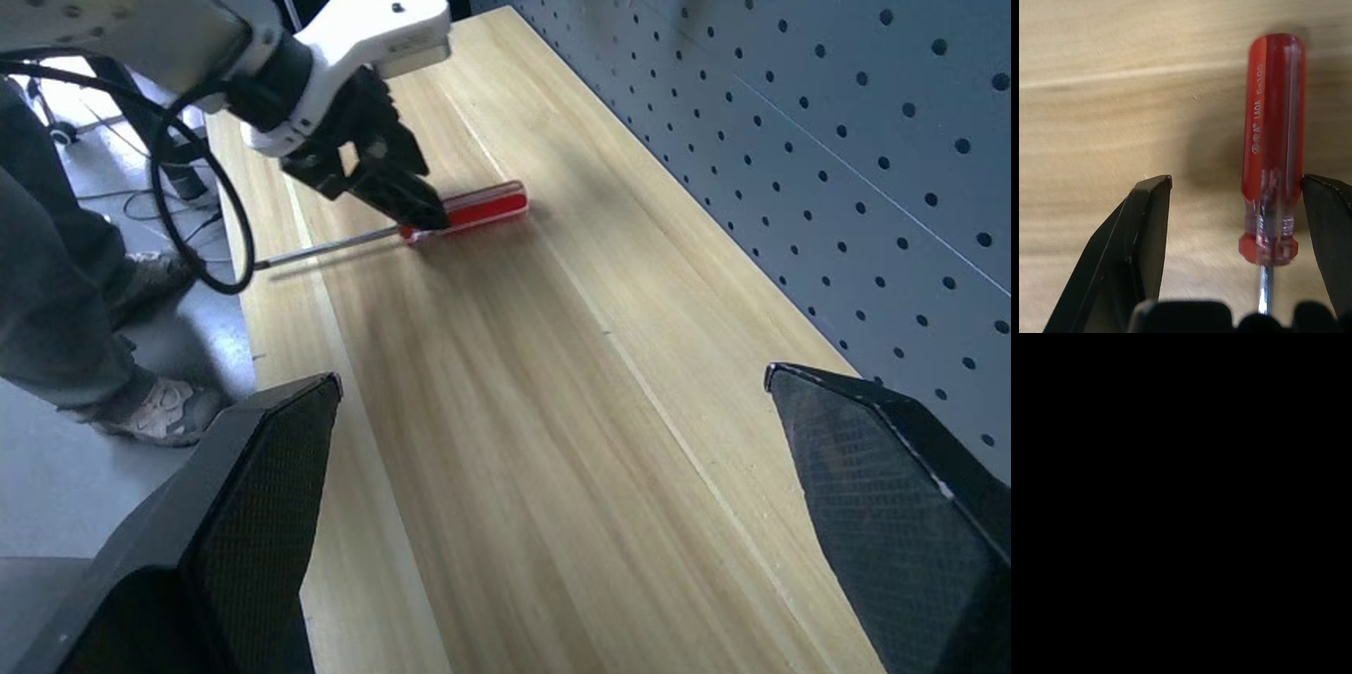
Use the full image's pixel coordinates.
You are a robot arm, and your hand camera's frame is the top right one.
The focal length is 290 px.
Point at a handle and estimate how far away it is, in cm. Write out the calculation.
Location: (1274, 152)
Opposite edges: (1267, 265), (1278, 34)
Size in the image = √((1278 - 1267)² + (265 - 34)²) = 231 px
Physical size ≈ 8.5 cm
Distance from the camera = focal length · physical size / size in the image = 290 · 8.5 / 231 = 10.7 cm
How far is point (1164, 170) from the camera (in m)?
0.131
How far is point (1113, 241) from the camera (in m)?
0.067
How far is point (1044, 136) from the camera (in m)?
0.142
